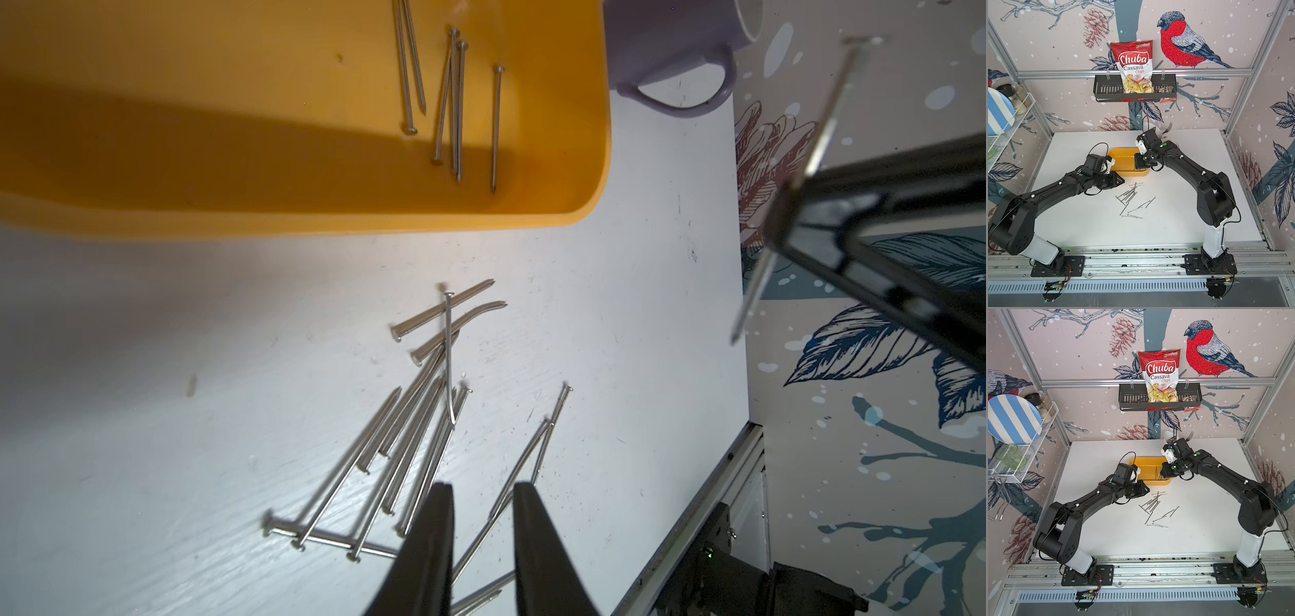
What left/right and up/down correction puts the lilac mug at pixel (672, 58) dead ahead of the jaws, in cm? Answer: right: 13.7 / up: 12.2
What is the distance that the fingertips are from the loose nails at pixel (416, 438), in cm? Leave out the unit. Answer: 10.2
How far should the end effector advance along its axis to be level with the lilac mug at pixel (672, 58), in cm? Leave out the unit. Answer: 23.8
